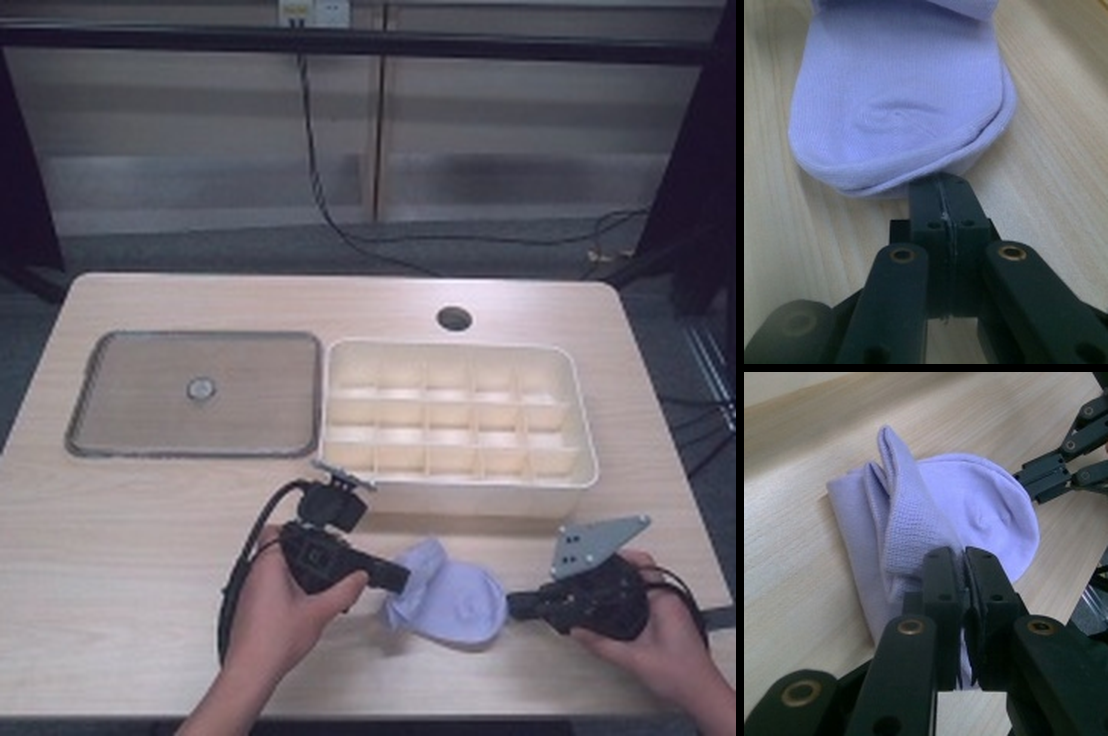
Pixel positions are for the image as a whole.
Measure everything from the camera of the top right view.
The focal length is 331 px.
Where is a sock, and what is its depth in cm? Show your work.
Location: (896, 91)
Opposite edges: (793, 98), (1016, 98)
Apparent span = 1016 - 793 = 223 px
Real span ≈ 7.6 cm
Distance from the camera = focal length * real span / apparent span = 331 * 7.6 / 223 = 11.3 cm
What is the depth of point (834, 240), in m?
0.12
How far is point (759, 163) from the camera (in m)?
0.13
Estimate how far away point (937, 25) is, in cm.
12.4
